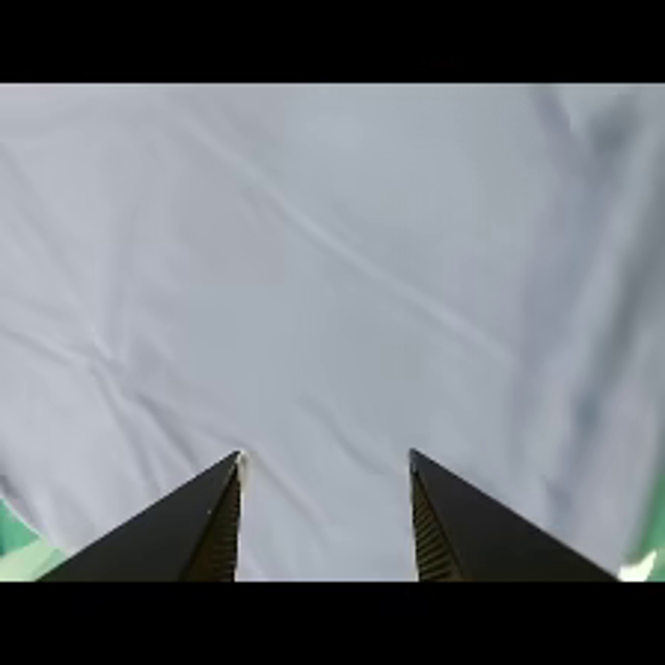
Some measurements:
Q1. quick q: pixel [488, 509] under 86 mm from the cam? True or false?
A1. false

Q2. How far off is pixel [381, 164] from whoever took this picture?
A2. around 318 mm

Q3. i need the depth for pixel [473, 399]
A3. around 320 mm

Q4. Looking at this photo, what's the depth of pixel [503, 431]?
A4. around 316 mm

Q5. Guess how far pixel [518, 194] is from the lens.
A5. around 292 mm

